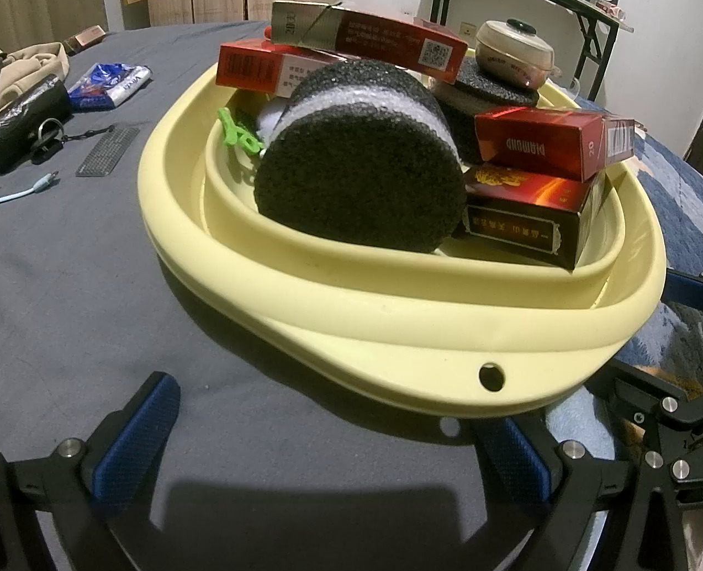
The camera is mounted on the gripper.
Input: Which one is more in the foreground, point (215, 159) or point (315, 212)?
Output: point (315, 212)
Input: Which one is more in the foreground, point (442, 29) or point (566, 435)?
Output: point (566, 435)
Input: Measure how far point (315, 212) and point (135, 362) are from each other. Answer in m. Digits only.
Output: 0.084
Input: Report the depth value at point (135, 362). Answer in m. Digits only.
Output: 0.099
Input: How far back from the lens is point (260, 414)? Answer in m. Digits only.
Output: 0.098
